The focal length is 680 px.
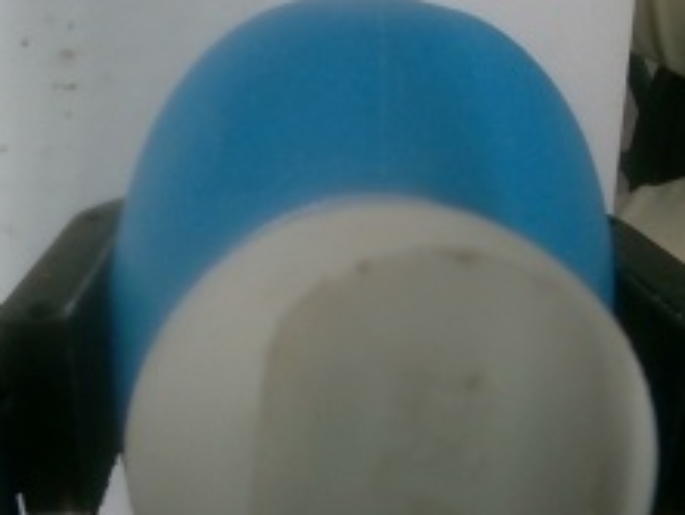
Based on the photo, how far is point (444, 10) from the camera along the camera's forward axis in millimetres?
189

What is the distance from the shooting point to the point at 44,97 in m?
0.216

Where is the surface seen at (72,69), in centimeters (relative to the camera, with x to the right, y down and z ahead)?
(-9.1, -6.3, 21.5)

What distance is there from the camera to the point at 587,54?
0.224 meters

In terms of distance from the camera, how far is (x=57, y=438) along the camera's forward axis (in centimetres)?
7.6

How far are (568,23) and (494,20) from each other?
2.4 centimetres

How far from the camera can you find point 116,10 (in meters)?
0.213

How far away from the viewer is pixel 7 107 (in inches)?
8.52

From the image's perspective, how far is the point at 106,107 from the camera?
0.218 m

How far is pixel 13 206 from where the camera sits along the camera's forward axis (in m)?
0.222

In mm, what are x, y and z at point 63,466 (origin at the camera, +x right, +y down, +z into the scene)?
(-33, 24, 77)

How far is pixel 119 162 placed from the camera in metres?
0.221

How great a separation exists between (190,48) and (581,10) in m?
0.127

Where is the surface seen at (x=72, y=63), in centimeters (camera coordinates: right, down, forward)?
(-9.1, -6.5, 21.5)
